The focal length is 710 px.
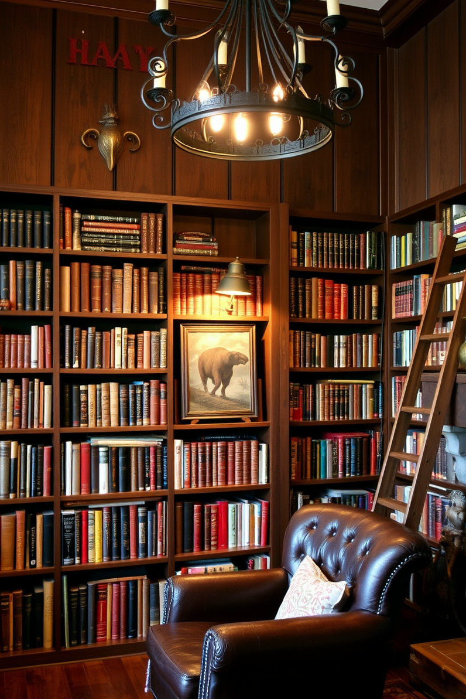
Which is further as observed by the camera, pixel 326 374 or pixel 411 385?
pixel 326 374

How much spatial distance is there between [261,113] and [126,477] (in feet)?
7.29

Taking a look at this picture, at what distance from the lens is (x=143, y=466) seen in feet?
12.6

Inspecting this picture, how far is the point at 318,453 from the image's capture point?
4.20m

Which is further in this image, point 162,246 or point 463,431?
point 162,246

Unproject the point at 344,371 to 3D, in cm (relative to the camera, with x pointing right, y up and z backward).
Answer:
(68, -13, -432)

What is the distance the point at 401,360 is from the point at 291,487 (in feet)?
3.28

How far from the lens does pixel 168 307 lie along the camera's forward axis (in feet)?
12.7

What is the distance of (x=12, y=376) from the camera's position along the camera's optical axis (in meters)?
3.85

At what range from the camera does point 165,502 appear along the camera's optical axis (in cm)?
388

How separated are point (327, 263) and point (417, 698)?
2.36 metres

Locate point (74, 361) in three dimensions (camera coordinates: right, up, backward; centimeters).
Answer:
(-84, -6, -378)

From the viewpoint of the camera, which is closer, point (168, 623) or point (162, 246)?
point (168, 623)

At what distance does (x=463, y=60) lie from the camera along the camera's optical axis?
3.70m

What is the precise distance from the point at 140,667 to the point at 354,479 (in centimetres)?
159

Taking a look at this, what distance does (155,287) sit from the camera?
3903mm

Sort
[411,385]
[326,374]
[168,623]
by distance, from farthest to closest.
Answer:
[326,374] → [411,385] → [168,623]

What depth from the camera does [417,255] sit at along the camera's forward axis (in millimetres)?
4053

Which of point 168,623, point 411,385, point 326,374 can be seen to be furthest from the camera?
point 326,374

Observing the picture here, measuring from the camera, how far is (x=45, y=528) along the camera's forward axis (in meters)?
3.67

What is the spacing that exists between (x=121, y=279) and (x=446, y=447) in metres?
1.90

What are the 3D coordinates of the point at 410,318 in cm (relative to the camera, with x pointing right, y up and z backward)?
(103, 18, -410)

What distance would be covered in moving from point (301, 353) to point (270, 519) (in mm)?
975
